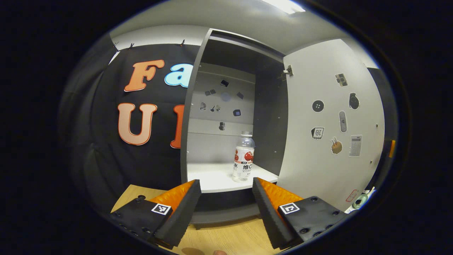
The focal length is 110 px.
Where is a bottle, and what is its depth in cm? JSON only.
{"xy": [244, 151], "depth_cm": 33.7}
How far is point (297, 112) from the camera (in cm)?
33.5
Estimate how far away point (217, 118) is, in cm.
56.1
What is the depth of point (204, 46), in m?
0.240
